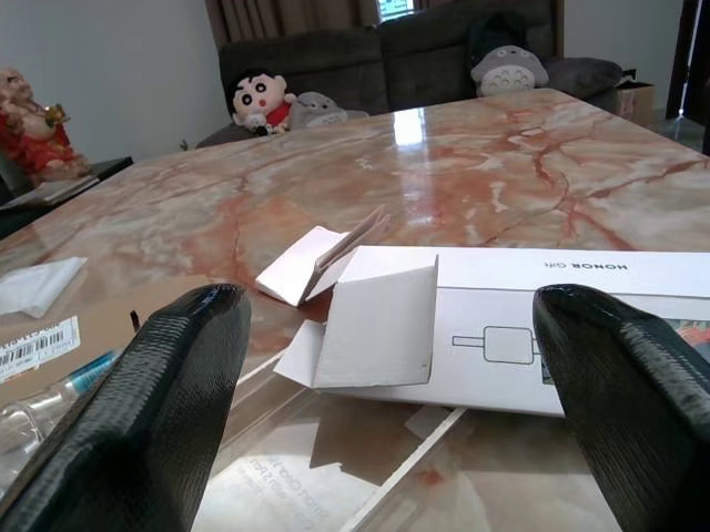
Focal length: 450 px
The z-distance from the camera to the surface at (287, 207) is 20.5 inches.
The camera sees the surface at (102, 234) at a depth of 22.6 inches.
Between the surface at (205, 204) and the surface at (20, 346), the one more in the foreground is the surface at (20, 346).
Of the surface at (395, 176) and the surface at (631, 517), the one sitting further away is the surface at (395, 176).
